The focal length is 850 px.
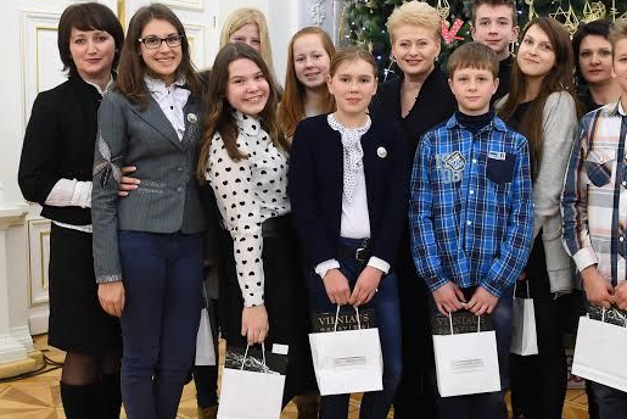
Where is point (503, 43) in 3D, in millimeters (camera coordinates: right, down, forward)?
(657, -576, 2907)

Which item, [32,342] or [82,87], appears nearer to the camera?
[82,87]

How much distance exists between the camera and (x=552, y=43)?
2.60m

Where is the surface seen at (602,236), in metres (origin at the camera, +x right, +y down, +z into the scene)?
(0.84, 0.08, 2.41)

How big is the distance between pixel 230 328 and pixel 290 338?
18cm

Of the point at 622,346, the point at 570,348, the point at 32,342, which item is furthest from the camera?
the point at 32,342

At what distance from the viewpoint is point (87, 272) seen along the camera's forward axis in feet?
8.54

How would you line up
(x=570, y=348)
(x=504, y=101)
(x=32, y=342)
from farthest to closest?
(x=32, y=342) → (x=570, y=348) → (x=504, y=101)

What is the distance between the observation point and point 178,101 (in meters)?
2.57

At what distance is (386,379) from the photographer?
2.57 m

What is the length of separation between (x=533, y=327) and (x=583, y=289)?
0.21m

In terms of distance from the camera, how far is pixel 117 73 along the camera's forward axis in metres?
2.52

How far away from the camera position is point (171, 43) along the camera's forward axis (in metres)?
2.49

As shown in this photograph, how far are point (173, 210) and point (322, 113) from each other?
0.67m

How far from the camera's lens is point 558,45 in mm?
2605

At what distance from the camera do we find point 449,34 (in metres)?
4.26

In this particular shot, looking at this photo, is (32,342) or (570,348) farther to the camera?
(32,342)

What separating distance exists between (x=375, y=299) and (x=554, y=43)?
97 centimetres

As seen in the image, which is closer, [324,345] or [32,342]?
[324,345]

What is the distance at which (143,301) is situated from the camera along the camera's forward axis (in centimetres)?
249

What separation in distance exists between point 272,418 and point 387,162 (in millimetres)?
830

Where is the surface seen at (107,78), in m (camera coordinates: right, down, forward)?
(-0.64, -0.41, 2.71)

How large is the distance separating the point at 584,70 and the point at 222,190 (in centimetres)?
129
